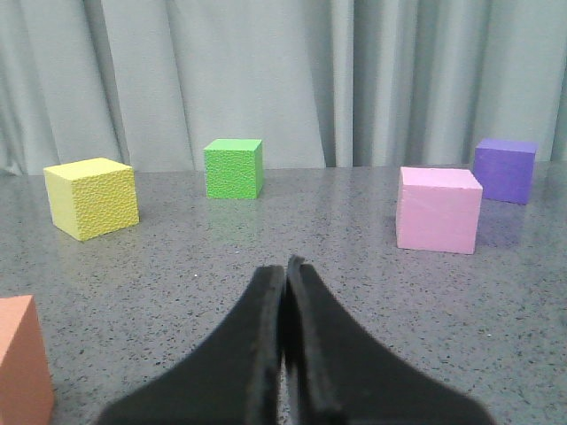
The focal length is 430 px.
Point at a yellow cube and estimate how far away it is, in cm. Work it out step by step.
Position in the image: (91, 192)
Edges: (50, 206), (135, 190)
Span in the image = √((135 − 50)² + (206 − 190)²) = 86 px
Real span ≈ 8.2 cm
Depth = focal length × real span / span in the image = 430 × 8.2 / 86 = 41.0 cm
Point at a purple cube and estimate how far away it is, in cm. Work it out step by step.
Position in the image: (502, 167)
Edges: (498, 199), (507, 141)
Span in the image = √((507 − 498)² + (199 − 141)²) = 59 px
Real span ≈ 7.0 cm
Depth = focal length × real span / span in the image = 430 × 7.0 / 59 = 51.0 cm
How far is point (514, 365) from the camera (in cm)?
24.3
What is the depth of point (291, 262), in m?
0.123
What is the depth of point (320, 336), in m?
0.079
